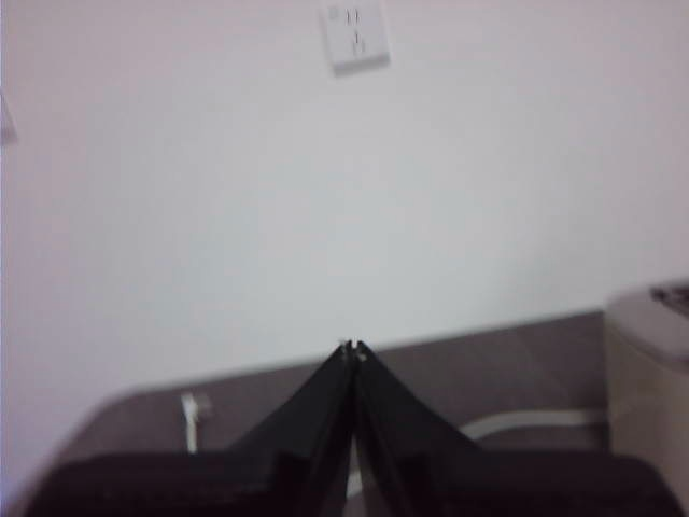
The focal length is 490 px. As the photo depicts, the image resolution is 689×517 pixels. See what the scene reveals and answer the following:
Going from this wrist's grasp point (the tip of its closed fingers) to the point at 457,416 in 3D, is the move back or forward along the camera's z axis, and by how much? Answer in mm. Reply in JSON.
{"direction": "forward", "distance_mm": 468}

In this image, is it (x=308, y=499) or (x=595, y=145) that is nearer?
(x=308, y=499)

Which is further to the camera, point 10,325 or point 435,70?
point 10,325

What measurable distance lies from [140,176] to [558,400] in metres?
0.655

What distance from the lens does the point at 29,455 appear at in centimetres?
84.5

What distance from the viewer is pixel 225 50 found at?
699mm

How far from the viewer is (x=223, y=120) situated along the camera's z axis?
0.723 m

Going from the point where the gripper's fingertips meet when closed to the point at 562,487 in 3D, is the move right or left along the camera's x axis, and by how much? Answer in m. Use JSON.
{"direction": "right", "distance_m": 0.023}

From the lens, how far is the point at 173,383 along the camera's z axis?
826 millimetres

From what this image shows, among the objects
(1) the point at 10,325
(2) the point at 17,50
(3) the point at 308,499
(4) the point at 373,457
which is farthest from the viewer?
(1) the point at 10,325

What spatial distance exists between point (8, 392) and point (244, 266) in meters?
0.454

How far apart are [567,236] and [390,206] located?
0.972 ft

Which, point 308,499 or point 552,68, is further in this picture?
point 552,68

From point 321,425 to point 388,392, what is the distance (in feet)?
0.060

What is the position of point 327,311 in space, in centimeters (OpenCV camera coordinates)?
(-4.1, 8.7, 80.9)

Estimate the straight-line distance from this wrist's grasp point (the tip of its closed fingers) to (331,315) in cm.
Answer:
68.2

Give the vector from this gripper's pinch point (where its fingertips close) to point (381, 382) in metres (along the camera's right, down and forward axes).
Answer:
(0.006, 0.000, -0.027)

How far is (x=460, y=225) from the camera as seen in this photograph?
784 millimetres

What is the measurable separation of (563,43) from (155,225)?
26.24 inches

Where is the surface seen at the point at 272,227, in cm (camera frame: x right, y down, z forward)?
(-12.5, -4.9, 76.6)

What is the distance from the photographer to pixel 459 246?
2.603 feet

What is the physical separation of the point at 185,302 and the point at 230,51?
389mm

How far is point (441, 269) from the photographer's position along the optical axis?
2.633 ft

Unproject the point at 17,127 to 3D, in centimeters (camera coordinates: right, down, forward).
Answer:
(-48.6, -19.1, 71.1)

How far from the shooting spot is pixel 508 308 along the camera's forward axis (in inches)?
32.66

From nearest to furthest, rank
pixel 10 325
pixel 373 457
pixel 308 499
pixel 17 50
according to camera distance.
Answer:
pixel 308 499, pixel 373 457, pixel 17 50, pixel 10 325

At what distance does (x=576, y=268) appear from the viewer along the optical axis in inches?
32.11
